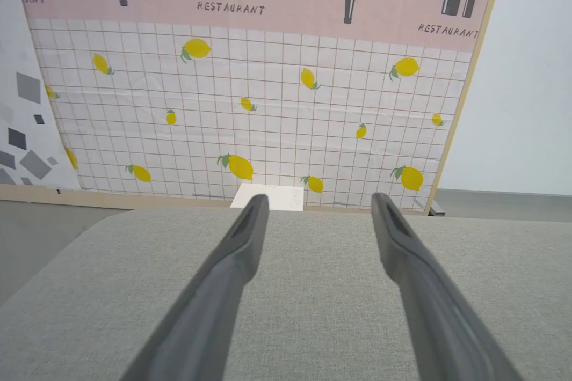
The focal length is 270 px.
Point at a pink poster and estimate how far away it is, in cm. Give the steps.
Pixel: (217, 94)
Edge pixels: (52, 105), (457, 105)
Apparent size = 457 - 52 = 405 px
Actual size ~ 125.9 cm
Depth = focal length * actual size / apparent size = 270 * 125.9 / 405 = 83.9 cm
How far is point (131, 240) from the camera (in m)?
0.341
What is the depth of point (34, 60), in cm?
72.6
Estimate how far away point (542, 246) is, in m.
0.367
